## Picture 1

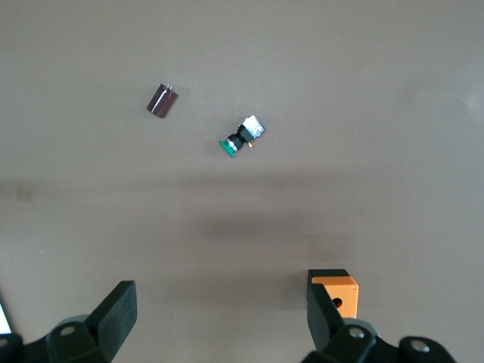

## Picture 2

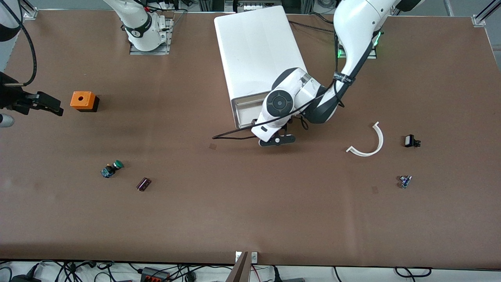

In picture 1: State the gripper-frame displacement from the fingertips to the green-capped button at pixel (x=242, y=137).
right by 1.2 cm, up by 9.8 cm, forward by 36.5 cm

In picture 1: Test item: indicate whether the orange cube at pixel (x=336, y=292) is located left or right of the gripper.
right

